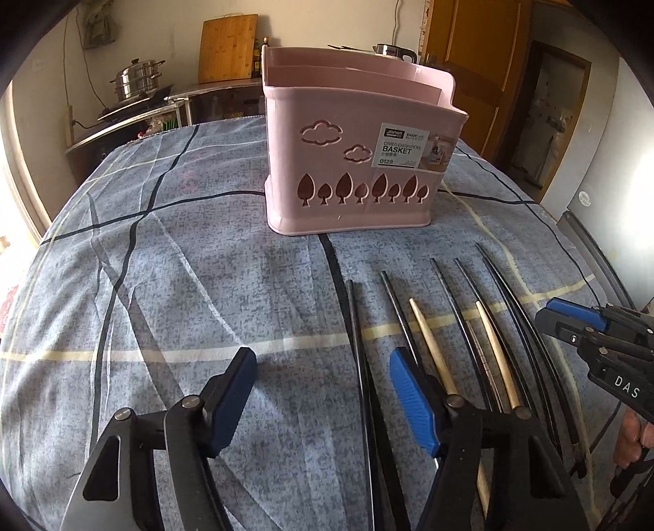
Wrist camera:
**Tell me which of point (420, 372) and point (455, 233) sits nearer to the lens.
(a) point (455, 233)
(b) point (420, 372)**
(b)

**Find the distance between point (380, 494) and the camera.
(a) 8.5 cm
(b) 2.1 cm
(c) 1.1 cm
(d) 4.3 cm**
(a)

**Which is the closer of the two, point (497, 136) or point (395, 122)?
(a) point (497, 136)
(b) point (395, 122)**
(b)

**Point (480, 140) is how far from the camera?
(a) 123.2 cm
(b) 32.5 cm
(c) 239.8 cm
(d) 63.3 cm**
(a)

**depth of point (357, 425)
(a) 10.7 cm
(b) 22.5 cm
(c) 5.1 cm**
(a)

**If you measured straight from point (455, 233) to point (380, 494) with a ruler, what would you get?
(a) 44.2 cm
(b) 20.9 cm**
(b)

